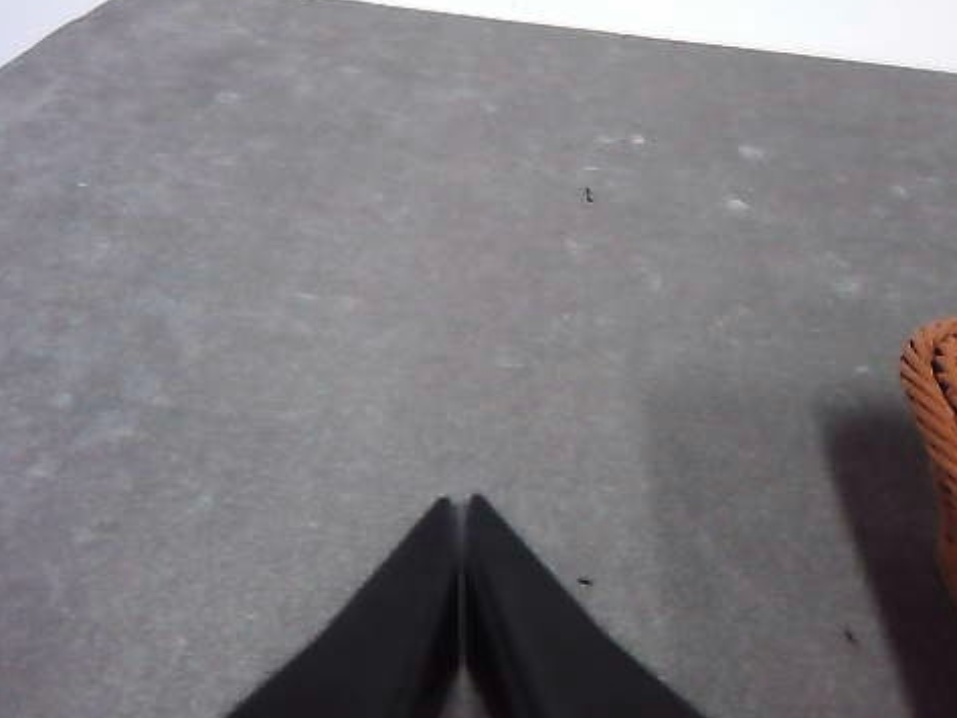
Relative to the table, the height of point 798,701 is 0.0 centimeters.
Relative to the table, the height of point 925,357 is 6.6 centimeters.
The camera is 21.2 centimeters above the table.
